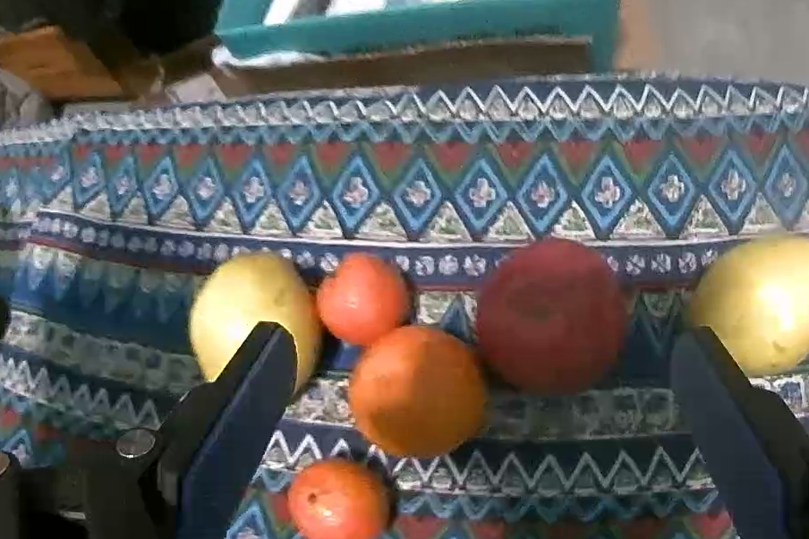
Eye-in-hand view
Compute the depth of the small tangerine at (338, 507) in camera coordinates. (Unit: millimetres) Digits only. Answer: 207
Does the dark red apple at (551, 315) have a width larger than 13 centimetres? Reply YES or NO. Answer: NO
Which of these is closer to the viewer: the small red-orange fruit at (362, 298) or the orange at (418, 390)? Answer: orange
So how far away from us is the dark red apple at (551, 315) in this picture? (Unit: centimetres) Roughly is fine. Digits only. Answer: 23
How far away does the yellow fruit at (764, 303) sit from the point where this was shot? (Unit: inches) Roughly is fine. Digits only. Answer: 8
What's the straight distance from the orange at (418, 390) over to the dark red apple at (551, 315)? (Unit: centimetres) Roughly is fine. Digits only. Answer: 7
